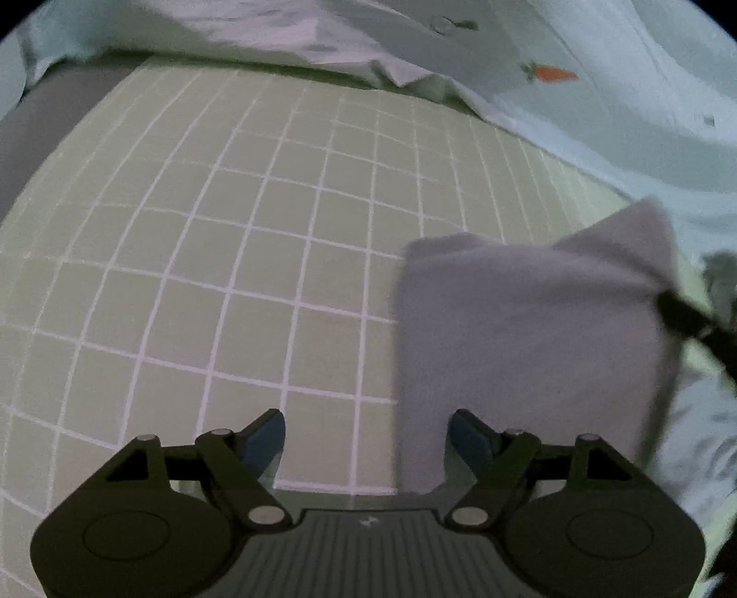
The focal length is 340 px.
Seen from the camera, of pixel (209, 66) and pixel (118, 520) the further one is pixel (209, 66).
The estimated depth of pixel (348, 116) from the camera is 25 centimeters.
The camera sees pixel (502, 191) at a depth of 27 centimeters.
